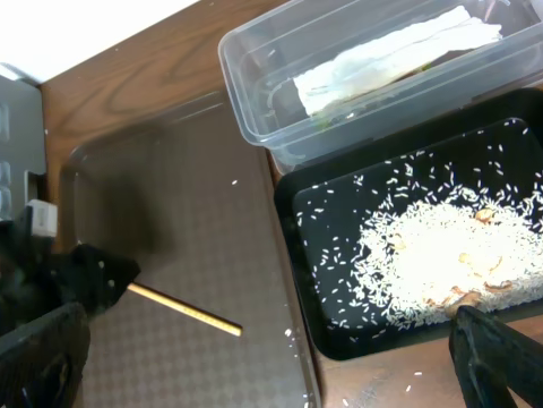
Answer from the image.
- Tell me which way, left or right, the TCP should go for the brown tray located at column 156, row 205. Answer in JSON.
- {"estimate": "left"}
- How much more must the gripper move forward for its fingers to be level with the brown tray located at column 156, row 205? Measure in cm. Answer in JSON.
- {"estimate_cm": 35.3}
